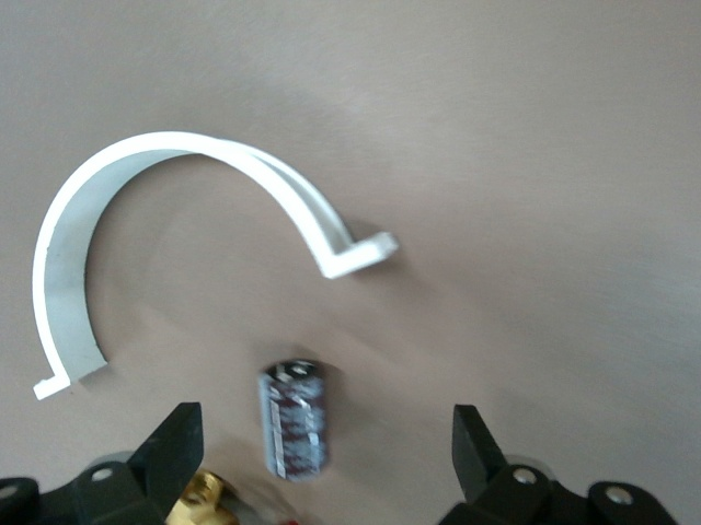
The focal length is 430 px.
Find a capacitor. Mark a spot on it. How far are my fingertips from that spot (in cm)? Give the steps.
Where the fingertips would meet: pixel (327, 427), depth ≈ 16.4 cm
Capacitor: pixel (295, 422), depth ≈ 18.7 cm
Ahead = object depth − fingertip depth = 18.7 − 16.4 = 2.3 cm
Right of the fingertips ≈ -1.6 cm
Down from the fingertips ≈ 0.7 cm
Straight-line distance = √(ahead² + right² + down²) = √(2.3² + (-1.6)² + 0.7²) = 2.9 cm
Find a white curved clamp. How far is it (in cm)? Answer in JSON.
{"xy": [69, 254], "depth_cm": 21.3}
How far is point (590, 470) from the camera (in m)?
0.186
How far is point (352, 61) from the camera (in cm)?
17.7
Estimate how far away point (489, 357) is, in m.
0.187
